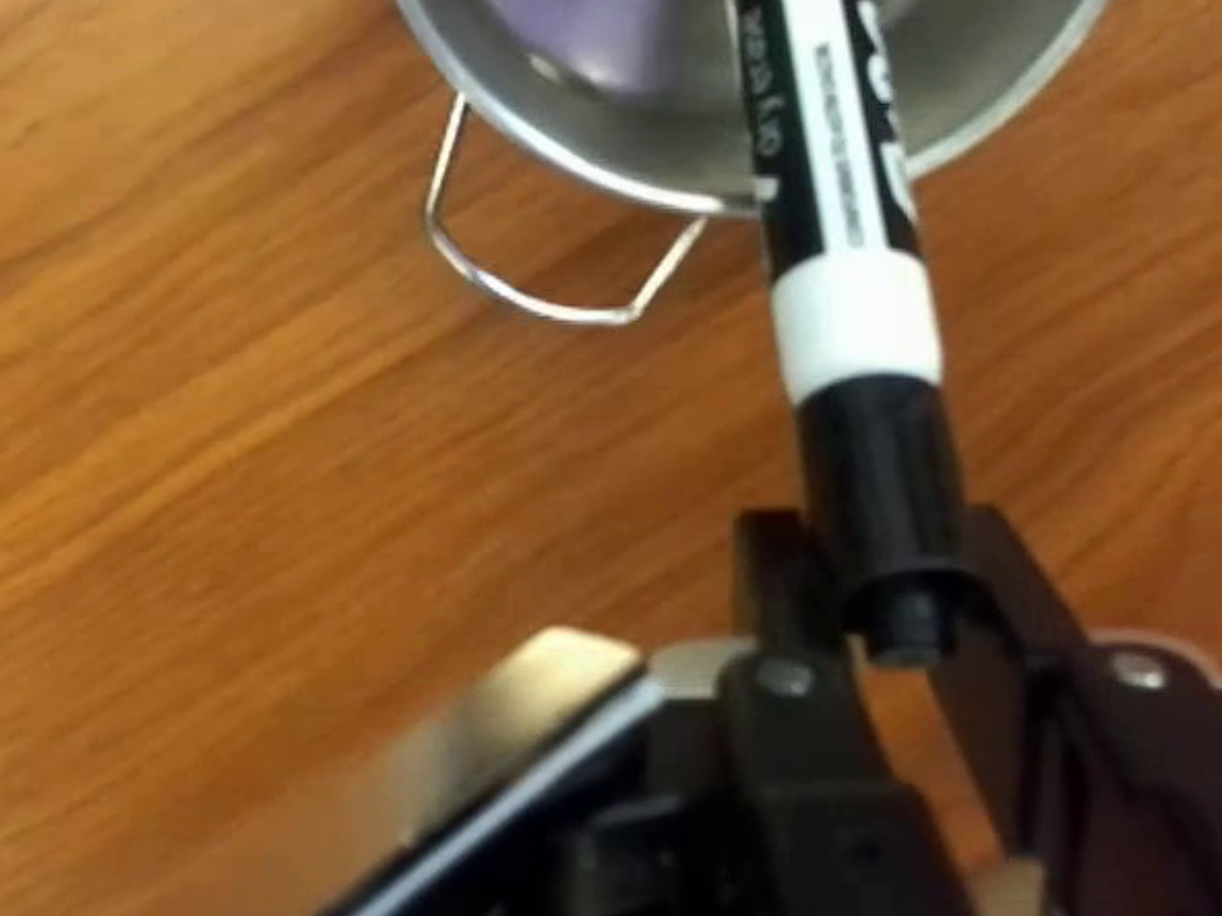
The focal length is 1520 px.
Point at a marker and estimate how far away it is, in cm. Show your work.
Position in the image: (817, 92)
Opposite edges: (761, 209), (907, 183)
Span in the image = √((907 − 761)² + (209 − 183)²) = 148 px
Physical span ≈ 1.7 cm
Distance = focal length × physical span / span in the image = 1520 × 1.7 / 148 = 17.5 cm
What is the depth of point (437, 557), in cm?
28.5
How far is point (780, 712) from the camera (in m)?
0.12
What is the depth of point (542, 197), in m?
0.26
